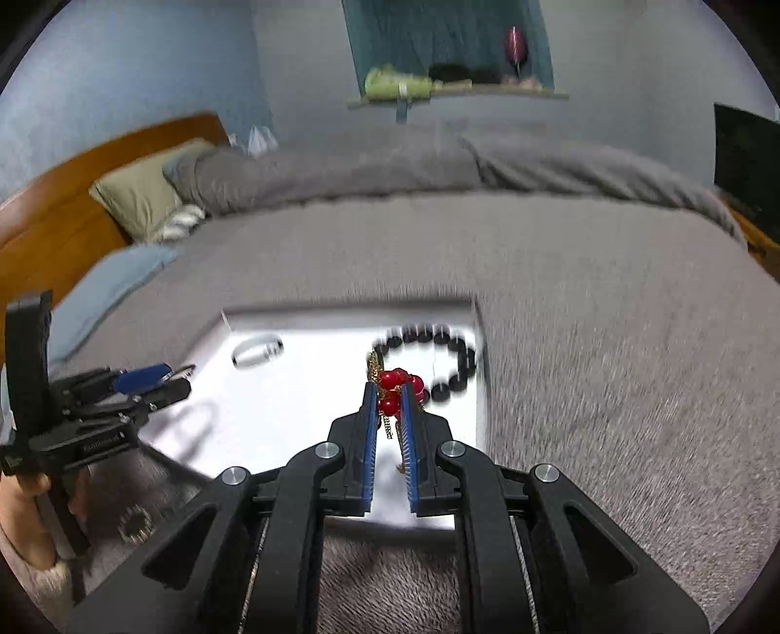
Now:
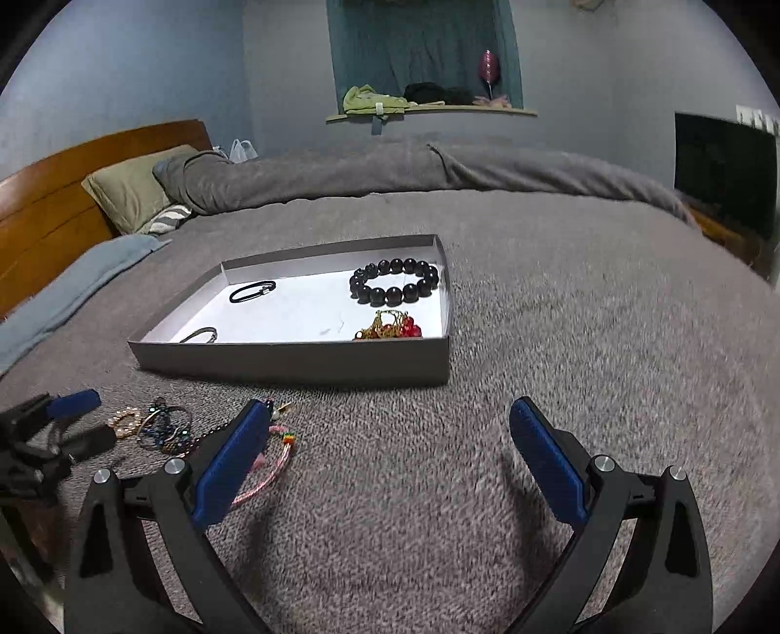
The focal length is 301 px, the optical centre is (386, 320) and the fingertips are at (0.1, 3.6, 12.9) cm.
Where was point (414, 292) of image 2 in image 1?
[445, 391]
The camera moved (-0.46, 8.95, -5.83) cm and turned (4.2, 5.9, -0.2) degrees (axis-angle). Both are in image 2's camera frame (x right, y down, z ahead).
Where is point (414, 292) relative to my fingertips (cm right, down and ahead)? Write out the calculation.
In image 1: (445, 391)
Lens distortion: small
With the camera's turn undone = (445, 391) rotated by (-4.2, -5.9, 0.2) degrees = (414, 414)
Disparity in y = 414 − 292 = 122 px
Pixels from centre = 414 − 320 = 94 px
Depth = (focal length × move down − pixels from centre × move ahead) ÷ disparity = (301 × 8.95 − 94 × (-5.83)) ÷ 122 = (2693.95 − (-548.02)) ÷ 122 = 3241.97 ÷ 122 = 26.6 cm
Right of the camera = (x − centre x) × depth ÷ focal length = (414 − 386) × 26.6 ÷ 301 = 2.5 cm
Down from the camera = (y − centre y) × depth ÷ focal length = (292 − 320) × 26.6 ÷ 301 = -2.5 cm
From the fingertips = (right, down, depth) − fingertips = (2.5, -2.5, 26.6) − (0.1, 3.6, 12.9) = (2.4, -6.1, 13.7) cm
Between the fingers? no
